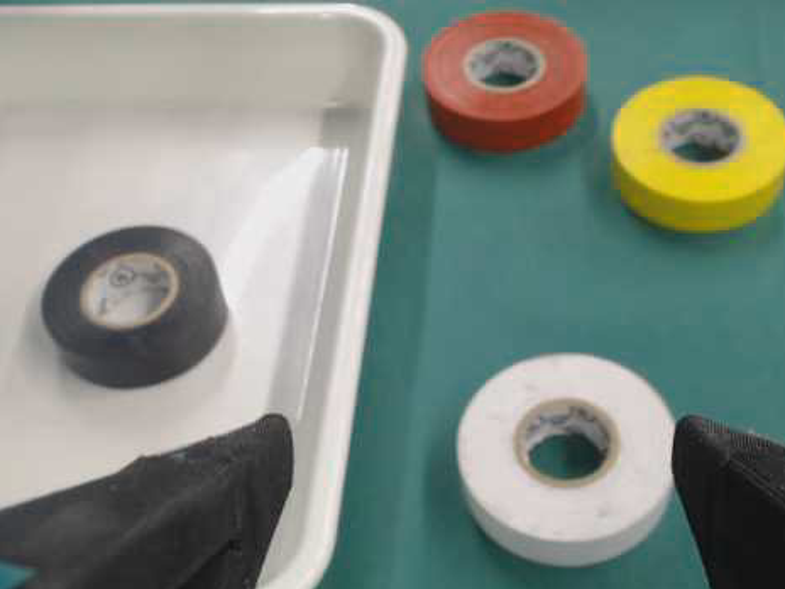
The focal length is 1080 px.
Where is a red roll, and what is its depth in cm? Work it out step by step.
Pixel: (506, 71)
Endpoints: (425, 82), (584, 82)
Apparent size = 584 - 425 = 159 px
Actual size ≈ 7.0 cm
Depth = focal length · actual size / apparent size = 1080 · 7.0 / 159 = 47.5 cm
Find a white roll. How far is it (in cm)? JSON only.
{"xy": [565, 523], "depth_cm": 35.4}
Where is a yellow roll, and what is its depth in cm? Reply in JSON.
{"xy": [701, 143], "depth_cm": 47.2}
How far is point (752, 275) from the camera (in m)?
0.433
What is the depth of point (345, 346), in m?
0.376
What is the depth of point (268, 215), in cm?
46.3
